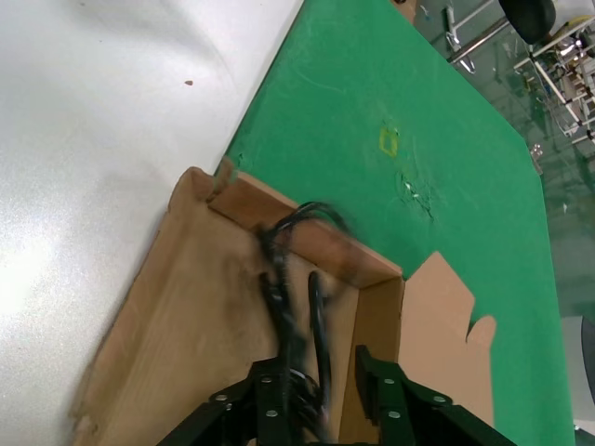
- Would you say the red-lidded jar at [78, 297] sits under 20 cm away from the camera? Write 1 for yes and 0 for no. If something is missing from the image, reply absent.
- absent
